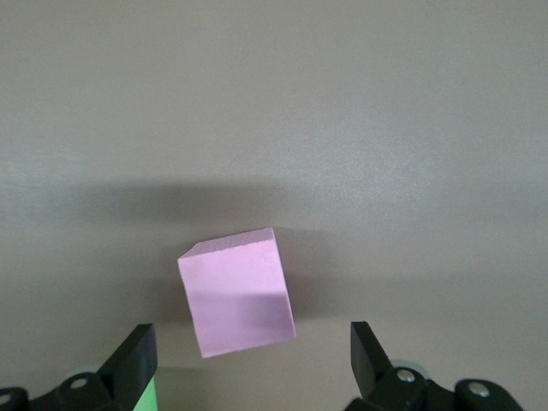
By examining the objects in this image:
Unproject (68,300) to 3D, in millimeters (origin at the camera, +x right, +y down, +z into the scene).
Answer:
(-163, 73, 257)

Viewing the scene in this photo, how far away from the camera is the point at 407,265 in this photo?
0.846 ft

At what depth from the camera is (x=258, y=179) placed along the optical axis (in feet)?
0.83

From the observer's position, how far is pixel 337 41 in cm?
24.8

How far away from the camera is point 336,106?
0.25 meters

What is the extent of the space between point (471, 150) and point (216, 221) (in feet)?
0.67

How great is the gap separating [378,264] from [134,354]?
18.8cm

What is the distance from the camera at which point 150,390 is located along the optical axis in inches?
10.10

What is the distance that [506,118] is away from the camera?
25.2 cm

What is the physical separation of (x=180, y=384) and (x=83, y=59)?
262 mm

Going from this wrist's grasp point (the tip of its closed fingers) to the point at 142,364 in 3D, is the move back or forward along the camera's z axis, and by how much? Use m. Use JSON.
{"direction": "back", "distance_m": 0.030}

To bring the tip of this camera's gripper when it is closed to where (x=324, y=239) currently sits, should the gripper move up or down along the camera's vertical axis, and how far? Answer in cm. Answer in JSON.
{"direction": "up", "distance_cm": 3.5}

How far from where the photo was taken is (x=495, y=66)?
249mm

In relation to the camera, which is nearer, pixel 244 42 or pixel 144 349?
pixel 144 349

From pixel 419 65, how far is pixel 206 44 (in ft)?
0.53

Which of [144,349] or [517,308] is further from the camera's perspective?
[517,308]

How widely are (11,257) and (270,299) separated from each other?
210 mm

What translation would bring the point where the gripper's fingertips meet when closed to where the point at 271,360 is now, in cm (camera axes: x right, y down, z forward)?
(0.7, 6.2, 9.7)

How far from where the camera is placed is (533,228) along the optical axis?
0.26 meters

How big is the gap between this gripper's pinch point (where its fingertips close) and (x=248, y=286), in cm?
3.8

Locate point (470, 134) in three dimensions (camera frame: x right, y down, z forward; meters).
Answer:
(0.149, -0.056, 0.252)

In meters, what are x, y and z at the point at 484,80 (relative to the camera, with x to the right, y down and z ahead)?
(0.158, -0.096, 0.250)

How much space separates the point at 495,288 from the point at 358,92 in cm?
18.7

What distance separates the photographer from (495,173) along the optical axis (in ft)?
0.83
